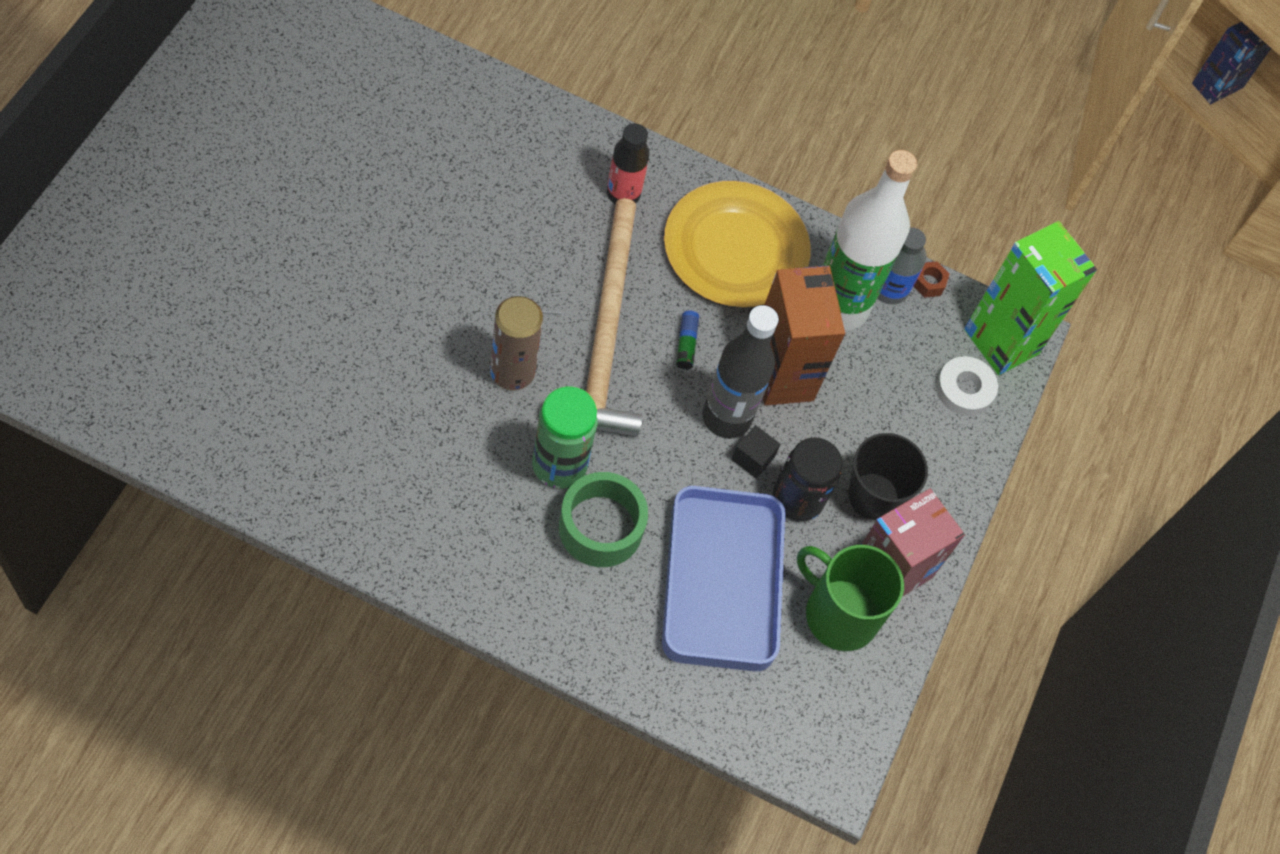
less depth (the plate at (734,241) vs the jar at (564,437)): The jar.
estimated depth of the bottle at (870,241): 1.92 m.
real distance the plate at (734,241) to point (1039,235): 0.38 m.
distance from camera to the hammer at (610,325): 2.02 m.
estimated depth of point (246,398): 1.95 m.
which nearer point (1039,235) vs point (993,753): Point (1039,235).
